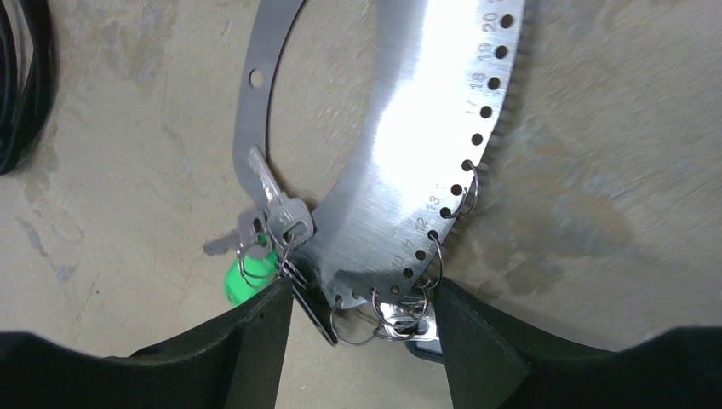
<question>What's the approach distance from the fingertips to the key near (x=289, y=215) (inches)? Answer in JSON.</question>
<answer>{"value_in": 1.3}</answer>
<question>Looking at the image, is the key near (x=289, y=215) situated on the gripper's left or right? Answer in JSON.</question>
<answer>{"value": "left"}</answer>
